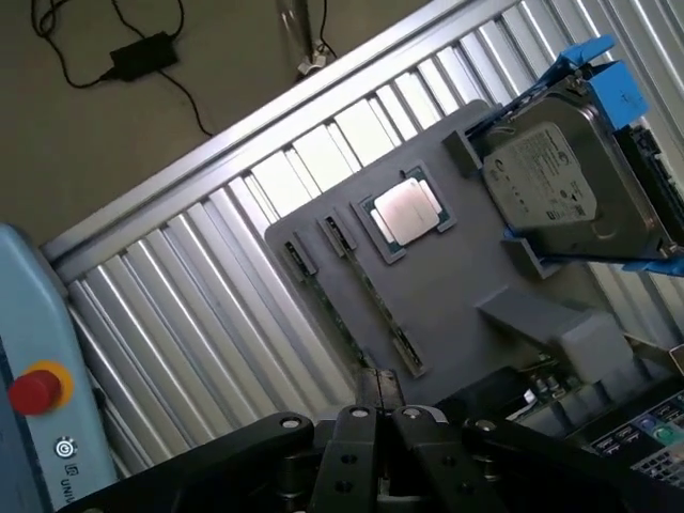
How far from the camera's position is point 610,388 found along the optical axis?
1.164 feet

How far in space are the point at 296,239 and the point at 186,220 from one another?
0.309ft

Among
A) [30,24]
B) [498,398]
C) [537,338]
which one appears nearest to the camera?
[537,338]

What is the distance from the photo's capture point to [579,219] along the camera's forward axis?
0.782ft

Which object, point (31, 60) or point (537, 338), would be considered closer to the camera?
point (537, 338)

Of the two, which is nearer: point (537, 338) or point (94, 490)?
point (537, 338)

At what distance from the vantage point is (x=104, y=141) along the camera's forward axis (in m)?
1.151

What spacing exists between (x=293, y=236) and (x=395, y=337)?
11.5 centimetres

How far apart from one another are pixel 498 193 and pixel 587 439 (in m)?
0.211

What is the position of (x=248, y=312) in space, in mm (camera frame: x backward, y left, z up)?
(-348, 76, -42)

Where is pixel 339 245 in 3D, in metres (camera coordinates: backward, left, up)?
(-0.313, 0.001, 0.012)

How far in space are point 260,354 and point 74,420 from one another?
14.3 centimetres

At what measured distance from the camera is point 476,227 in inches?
13.22

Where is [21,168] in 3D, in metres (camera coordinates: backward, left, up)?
(-1.158, 0.889, 0.260)

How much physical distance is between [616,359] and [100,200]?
4.155 feet

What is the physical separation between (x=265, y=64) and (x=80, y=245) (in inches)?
37.34

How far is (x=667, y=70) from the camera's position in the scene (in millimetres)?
341

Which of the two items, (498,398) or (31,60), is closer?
(498,398)

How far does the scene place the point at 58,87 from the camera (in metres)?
1.145

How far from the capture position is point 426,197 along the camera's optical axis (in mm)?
320

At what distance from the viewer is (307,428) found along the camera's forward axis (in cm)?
10.2

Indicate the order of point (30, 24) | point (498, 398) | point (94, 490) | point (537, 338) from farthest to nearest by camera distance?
1. point (30, 24)
2. point (94, 490)
3. point (498, 398)
4. point (537, 338)

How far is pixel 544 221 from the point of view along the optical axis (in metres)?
0.276
